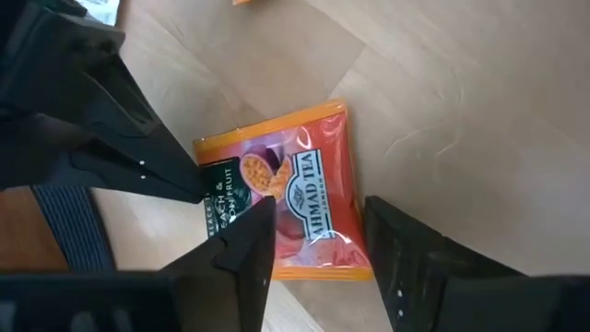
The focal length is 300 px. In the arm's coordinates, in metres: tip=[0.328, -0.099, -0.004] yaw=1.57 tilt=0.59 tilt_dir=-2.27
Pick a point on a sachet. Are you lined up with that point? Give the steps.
Sachet: at (287, 198)
Going straight down, the gripper lands at: (324, 214)
Offset right in the picture ≈ -0.015 m
Offset up in the picture ≈ 0.005 m
Picture right, in the arm's axes = (cos(yaw), sin(yaw)) = (cos(1.57), sin(1.57)) = (0.001, 1.000)
Picture up, in the arm's axes = (-sin(yaw), cos(yaw)) = (-1.000, 0.001)
Move = offset right × picture right + offset up × picture up = -0.015 × (0.001, 1.000) + 0.005 × (-1.000, 0.001) = (-0.005, -0.015) m
Target = tip + move = (0.328, -0.099) + (-0.005, -0.015) = (0.323, -0.114) m
Length of the move = √((-0.005)² + (-0.015)²) = 0.016 m
Lined up (within 0.02 m)? 0.016 < 0.02, so yes
